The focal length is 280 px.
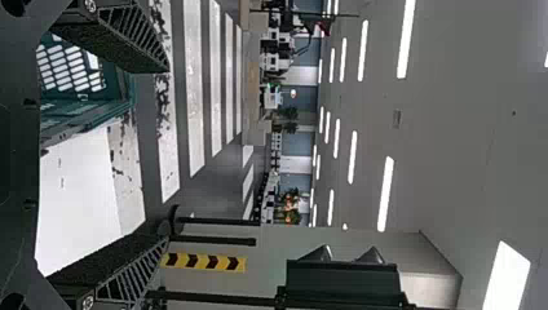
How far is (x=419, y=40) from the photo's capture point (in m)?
3.439

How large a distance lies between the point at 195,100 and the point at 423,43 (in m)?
2.812

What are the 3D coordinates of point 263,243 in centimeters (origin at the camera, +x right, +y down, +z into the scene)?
(-11.4, 92.1, 286.5)

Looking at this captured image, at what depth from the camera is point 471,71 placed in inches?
94.70

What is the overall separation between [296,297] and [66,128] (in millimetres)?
1754

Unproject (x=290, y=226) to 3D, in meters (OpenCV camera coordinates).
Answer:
(0.185, 0.847, 3.246)

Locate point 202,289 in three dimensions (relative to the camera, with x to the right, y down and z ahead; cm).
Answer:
(-66.5, 126.4, 258.0)

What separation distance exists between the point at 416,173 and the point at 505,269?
1.520m

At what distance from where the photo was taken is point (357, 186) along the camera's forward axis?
19.870 feet

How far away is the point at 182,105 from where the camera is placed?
2984mm

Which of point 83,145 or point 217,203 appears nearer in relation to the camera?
point 83,145

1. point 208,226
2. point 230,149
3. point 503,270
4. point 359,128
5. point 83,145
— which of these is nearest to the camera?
point 83,145

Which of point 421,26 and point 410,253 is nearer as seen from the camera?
point 410,253

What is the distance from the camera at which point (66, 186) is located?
0.512 metres

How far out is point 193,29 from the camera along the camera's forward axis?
316.0 centimetres

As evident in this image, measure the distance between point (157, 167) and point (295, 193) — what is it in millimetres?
9210

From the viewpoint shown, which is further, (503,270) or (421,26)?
(421,26)

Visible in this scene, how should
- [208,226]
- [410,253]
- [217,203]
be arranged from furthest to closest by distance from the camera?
[217,203] > [208,226] > [410,253]

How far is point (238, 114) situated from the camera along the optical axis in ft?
19.845

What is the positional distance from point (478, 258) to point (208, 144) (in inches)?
128.04

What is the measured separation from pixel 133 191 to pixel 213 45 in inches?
103.81

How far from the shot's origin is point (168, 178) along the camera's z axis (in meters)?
2.704

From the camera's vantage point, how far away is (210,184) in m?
4.104
